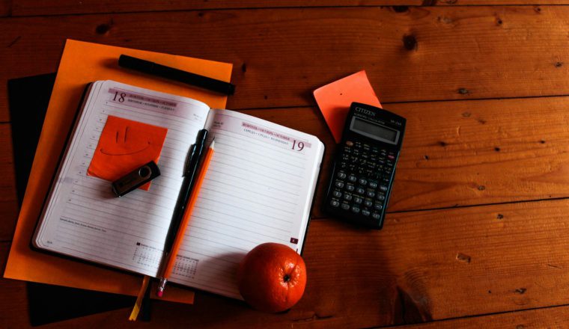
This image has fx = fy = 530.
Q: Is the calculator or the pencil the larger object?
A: The pencil
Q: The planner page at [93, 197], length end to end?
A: Approx. 0.207 meters
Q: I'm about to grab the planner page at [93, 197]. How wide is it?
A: Approx. 0.138 meters
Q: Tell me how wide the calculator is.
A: Approx. 0.077 meters
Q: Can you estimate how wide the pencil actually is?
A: Approx. 0.008 meters
